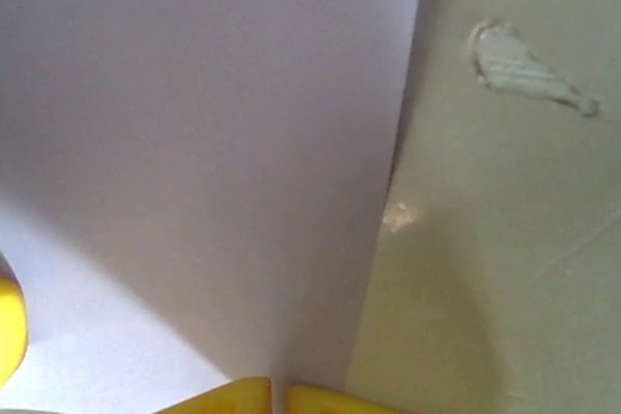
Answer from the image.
- Which vertical way does the arm shift, in its camera's picture, to aim straight at the paper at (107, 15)?
= up
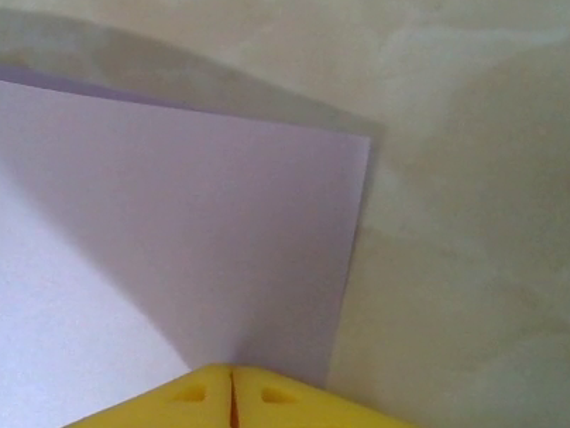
- Which vertical way does the arm shift, in its camera's picture, to aim straight at the paper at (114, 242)?
= up
